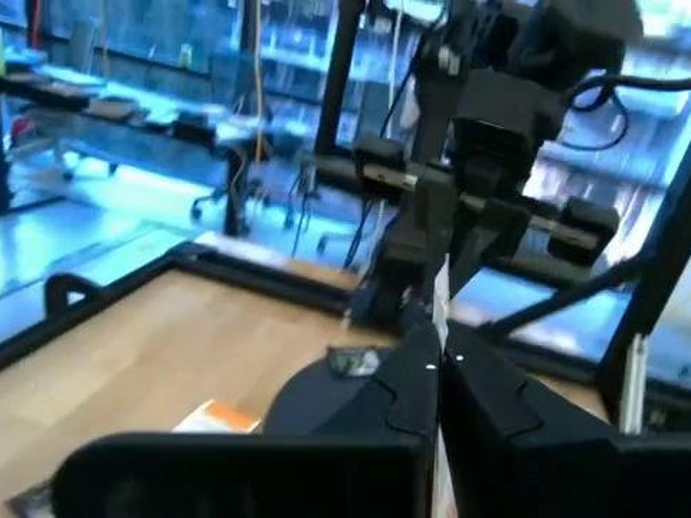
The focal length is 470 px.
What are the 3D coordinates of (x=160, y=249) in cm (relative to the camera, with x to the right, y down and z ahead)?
(-109.4, -5.5, 289.6)

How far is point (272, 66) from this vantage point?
348.1 centimetres

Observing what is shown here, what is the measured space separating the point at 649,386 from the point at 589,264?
0.529m

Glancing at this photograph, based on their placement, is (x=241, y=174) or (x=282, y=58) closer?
(x=241, y=174)

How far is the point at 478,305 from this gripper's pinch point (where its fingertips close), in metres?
0.792

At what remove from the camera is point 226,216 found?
8.421 ft

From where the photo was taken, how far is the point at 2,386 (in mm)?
512

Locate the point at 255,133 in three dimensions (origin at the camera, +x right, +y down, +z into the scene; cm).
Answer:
(-43.1, -61.2, 232.2)

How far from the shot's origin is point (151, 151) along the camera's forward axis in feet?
12.552

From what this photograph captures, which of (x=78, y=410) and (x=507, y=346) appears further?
(x=507, y=346)

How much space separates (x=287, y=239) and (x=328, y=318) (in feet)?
7.133

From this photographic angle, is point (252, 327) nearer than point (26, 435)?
No

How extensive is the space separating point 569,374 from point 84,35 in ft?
13.729

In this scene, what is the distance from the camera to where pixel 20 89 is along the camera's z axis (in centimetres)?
217.4

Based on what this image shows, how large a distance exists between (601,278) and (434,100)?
0.342 m

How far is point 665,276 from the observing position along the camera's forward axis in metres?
0.599

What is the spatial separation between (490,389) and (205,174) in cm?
394.0

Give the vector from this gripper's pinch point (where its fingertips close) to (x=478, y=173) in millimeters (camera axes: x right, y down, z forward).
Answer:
(69, -78, 202)

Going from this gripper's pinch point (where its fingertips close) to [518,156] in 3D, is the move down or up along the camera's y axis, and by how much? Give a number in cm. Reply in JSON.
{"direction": "up", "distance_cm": 8.8}

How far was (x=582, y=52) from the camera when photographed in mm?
277

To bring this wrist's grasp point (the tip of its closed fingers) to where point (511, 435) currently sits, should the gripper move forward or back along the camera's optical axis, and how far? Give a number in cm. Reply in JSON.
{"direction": "back", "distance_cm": 5.0}

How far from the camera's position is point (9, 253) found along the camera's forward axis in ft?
8.326

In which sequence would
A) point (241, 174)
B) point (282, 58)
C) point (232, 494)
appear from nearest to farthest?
point (232, 494) < point (241, 174) < point (282, 58)

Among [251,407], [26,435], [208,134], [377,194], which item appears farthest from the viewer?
[208,134]

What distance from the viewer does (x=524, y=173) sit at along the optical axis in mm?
307

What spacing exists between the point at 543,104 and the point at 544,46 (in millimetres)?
57

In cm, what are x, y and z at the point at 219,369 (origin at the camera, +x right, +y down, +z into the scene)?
(-15.5, 13.7, 59.5)
